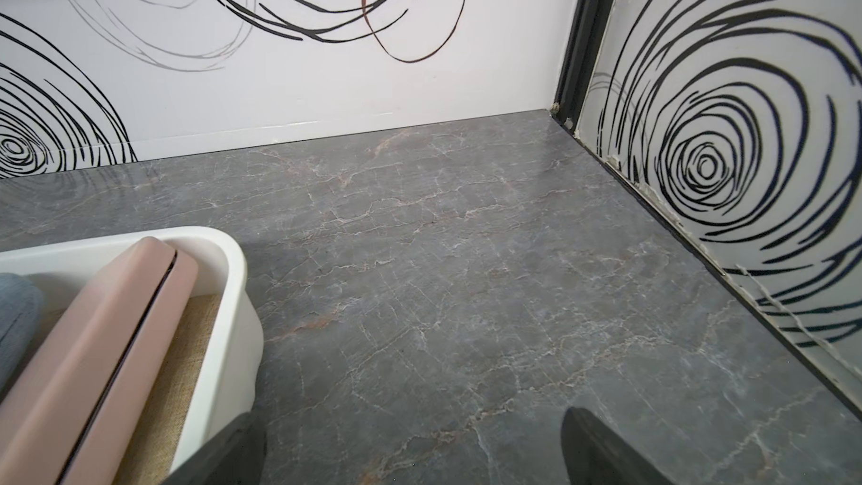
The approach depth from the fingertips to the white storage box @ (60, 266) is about 3.8 inches.
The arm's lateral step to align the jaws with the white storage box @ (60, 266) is 8.1 inches left.
